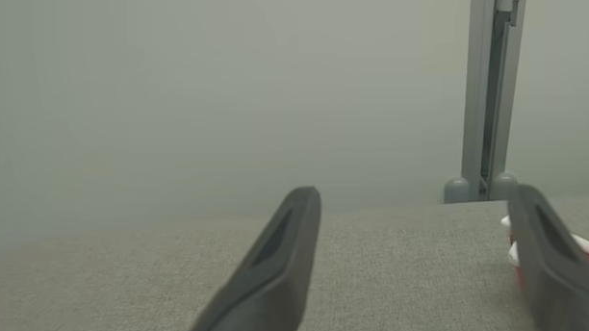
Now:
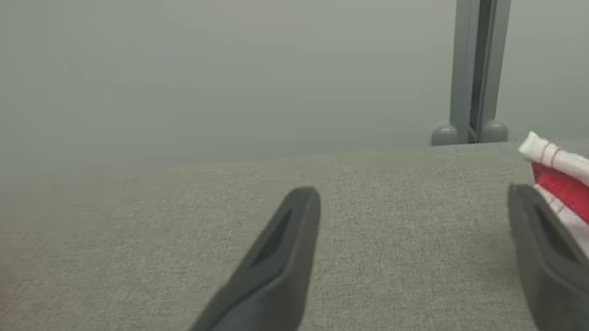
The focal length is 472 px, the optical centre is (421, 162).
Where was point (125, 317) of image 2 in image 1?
out of view
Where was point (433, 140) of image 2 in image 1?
[445, 193]
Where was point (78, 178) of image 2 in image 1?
[125, 235]
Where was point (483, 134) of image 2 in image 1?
[493, 185]
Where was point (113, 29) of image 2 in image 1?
[152, 90]
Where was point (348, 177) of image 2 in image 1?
[369, 236]
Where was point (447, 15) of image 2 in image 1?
[458, 76]
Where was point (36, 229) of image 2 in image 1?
[91, 285]
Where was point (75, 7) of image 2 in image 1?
[119, 71]
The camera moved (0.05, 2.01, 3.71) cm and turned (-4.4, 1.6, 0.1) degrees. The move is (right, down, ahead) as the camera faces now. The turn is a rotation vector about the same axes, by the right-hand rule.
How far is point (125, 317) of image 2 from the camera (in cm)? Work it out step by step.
In image 1: out of view, so can't triangulate
Estimated depth ≈ 22.8 cm
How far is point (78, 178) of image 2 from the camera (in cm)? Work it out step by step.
In image 1: (125, 235)
Lens distortion: too large to triangulate
Estimated depth ≈ 35.2 cm
